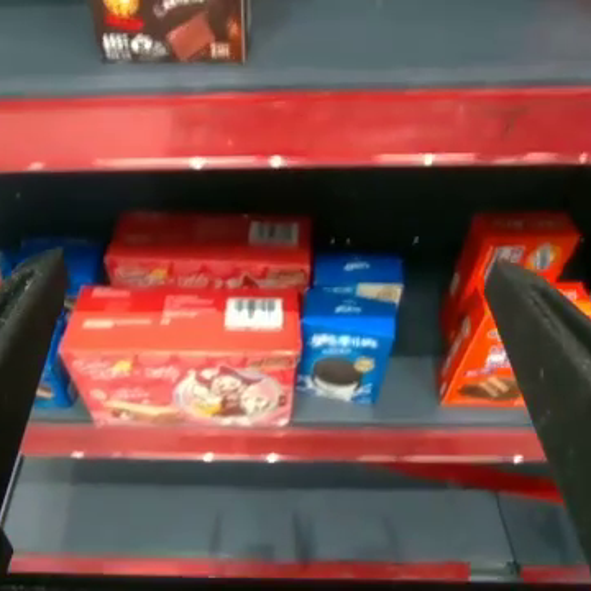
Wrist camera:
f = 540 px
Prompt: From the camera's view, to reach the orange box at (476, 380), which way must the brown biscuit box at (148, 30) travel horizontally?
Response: right

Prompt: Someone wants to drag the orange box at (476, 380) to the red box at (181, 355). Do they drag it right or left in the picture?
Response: left

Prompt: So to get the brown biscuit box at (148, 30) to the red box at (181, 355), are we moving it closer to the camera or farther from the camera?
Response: farther

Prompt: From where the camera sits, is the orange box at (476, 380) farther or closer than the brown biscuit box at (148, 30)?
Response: farther

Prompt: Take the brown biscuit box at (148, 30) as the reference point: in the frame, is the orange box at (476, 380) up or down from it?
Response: down

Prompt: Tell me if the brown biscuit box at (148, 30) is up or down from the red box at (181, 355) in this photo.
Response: up

